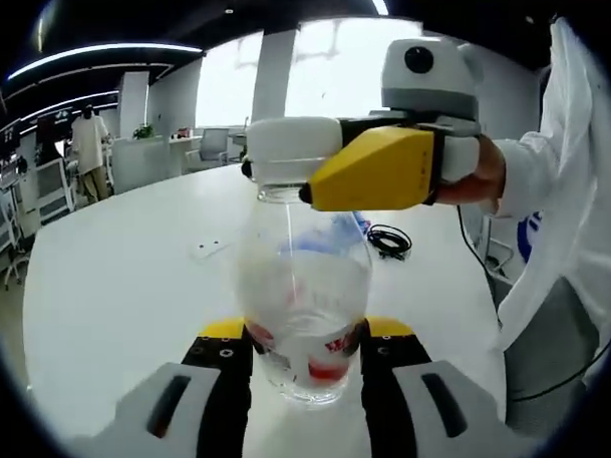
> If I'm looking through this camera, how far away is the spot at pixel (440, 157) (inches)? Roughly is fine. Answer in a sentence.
Relative to the camera, the spot at pixel (440, 157) sits at a depth of 3 in.
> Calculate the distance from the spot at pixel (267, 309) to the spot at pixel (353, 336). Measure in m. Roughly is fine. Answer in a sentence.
Taking depth into account, the spot at pixel (267, 309) and the spot at pixel (353, 336) are 0.04 m apart.
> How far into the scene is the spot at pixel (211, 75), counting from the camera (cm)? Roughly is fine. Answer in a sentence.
The spot at pixel (211, 75) appears at a camera distance of 308 cm.
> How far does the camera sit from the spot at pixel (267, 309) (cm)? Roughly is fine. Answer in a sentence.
The distance between the lens and the spot at pixel (267, 309) is 8 cm.
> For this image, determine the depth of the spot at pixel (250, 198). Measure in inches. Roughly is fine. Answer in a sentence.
Measured from the camera, the spot at pixel (250, 198) is 26 in away.
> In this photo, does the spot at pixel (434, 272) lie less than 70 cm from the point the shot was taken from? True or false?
true
